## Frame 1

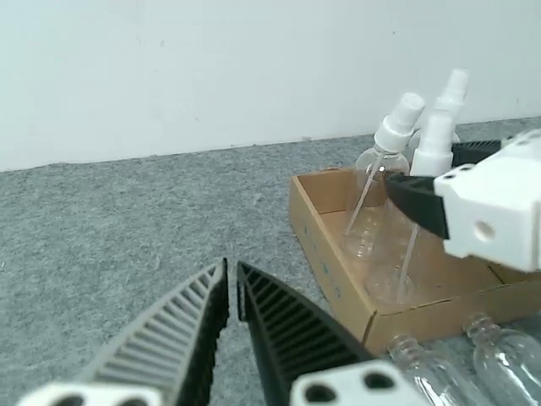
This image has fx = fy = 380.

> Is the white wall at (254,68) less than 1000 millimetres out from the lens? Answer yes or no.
yes
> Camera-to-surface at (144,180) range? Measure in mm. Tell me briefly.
Looks like 506 millimetres.
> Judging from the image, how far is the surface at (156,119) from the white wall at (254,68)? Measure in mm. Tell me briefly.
Straight line: 155 millimetres.
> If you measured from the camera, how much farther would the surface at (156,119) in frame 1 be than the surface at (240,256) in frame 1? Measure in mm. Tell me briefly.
122 millimetres behind.
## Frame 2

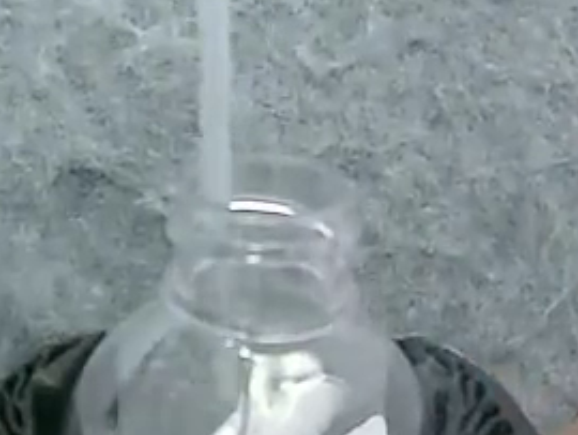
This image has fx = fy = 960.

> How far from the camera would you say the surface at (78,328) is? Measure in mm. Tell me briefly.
Somewhere near 225 millimetres.
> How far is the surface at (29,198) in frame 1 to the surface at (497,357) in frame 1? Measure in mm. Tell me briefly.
About 522 millimetres.
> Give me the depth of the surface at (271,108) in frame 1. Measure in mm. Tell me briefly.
570 millimetres, roughly.
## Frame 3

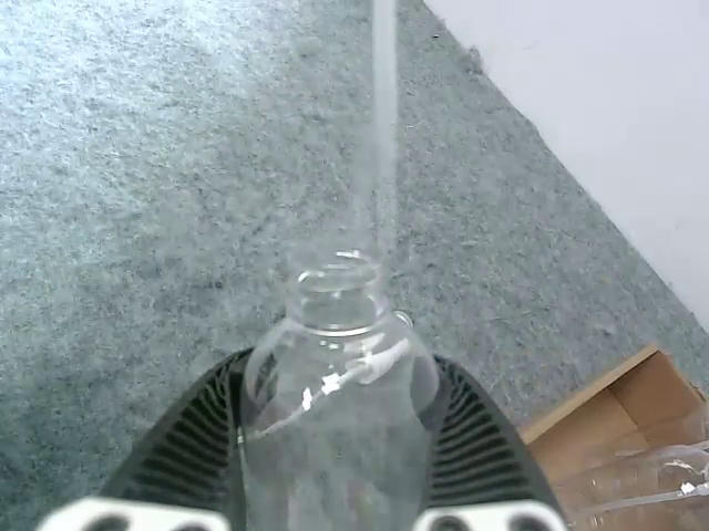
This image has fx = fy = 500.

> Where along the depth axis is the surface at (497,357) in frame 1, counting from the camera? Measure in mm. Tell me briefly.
Depth: 301 millimetres.
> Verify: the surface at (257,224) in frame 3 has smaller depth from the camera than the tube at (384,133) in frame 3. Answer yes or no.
yes
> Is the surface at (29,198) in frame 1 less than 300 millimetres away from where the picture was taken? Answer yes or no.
no
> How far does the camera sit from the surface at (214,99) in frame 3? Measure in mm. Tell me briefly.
About 364 millimetres.
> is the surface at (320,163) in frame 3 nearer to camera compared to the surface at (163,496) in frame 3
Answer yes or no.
no
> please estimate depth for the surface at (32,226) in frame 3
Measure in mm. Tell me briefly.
Looks like 266 millimetres.
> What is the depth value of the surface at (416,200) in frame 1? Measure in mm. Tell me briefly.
203 millimetres or so.
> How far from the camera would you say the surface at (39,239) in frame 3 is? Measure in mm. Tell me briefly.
Depth: 264 millimetres.
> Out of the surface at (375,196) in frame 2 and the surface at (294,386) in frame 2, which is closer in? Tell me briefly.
The surface at (294,386) in frame 2 is in front.
